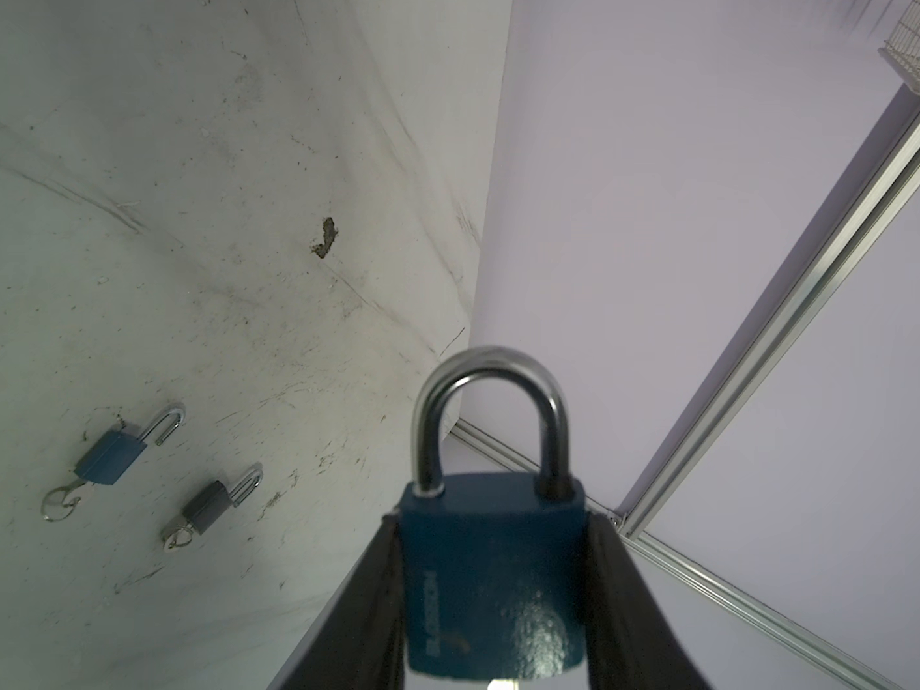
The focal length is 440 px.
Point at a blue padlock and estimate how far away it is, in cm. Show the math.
Pixel: (489, 528)
Edges: (399, 515), (584, 511)
Size in pixels = √((584 − 399)² + (515 − 511)²) = 185 px
Actual size ≈ 3.6 cm
Distance from the camera = focal length × actual size ÷ size in pixels = 440 × 3.6 ÷ 185 = 8.6 cm
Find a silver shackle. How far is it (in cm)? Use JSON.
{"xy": [480, 362], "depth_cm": 8.8}
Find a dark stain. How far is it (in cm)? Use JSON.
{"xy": [320, 248], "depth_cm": 34.3}
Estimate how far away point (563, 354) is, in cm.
71.0
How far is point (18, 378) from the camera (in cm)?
19.9
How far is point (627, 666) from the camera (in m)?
0.056
